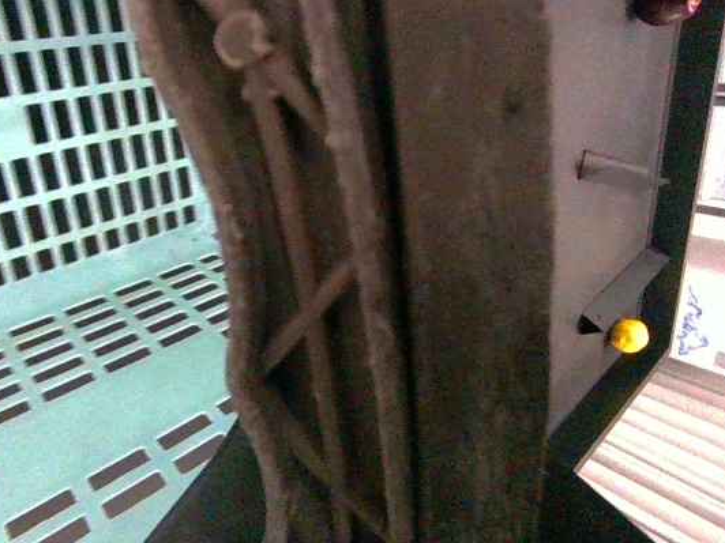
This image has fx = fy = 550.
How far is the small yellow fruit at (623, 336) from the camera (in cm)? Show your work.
Actual size ≈ 8.0 cm
Edges: (609, 336), (649, 336)
Apparent size = 649 - 609 = 40 px
Distance from the camera = focal length * actual size / apparent size = 550 * 8.0 / 40 = 110.0 cm
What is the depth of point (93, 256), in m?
0.323
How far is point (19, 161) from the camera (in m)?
0.290
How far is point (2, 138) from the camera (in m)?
0.280
